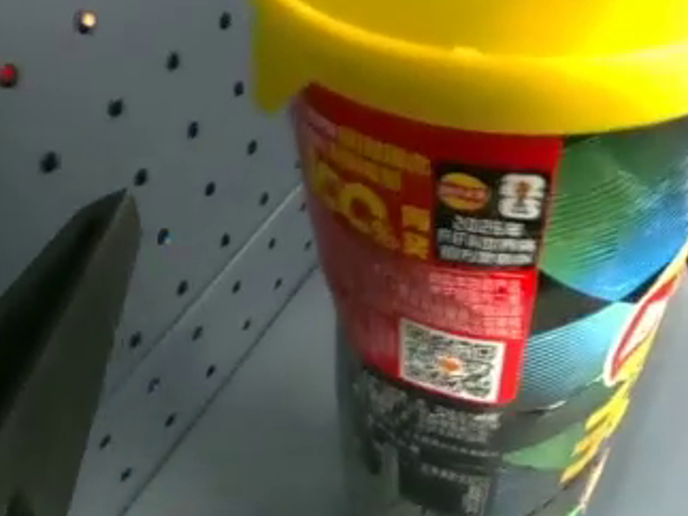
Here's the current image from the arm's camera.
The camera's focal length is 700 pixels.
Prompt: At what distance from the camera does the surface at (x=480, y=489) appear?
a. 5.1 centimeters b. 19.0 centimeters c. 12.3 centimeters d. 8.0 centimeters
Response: c

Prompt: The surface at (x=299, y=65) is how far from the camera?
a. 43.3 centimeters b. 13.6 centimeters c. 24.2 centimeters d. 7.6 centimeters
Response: d

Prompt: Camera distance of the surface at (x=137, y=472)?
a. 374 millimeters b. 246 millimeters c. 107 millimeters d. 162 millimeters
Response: b

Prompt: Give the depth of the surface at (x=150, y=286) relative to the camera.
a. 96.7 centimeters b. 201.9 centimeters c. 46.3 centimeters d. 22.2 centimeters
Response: d

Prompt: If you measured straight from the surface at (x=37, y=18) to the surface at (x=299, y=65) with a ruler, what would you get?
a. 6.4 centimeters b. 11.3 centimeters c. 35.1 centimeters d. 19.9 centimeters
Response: b

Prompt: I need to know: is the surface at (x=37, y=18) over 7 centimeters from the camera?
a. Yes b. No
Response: a

